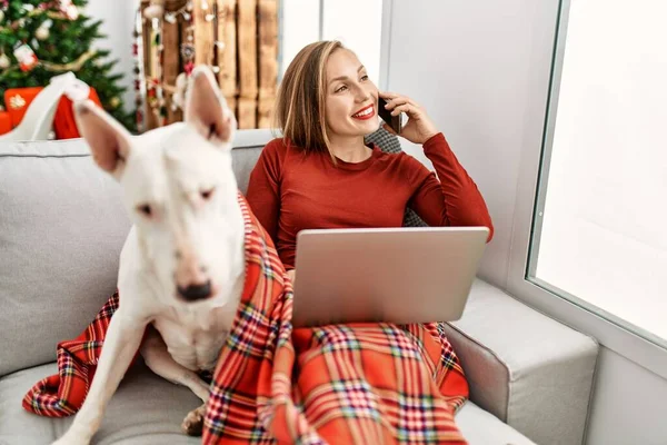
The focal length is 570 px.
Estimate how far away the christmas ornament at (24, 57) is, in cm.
387.5
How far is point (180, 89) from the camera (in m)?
3.865
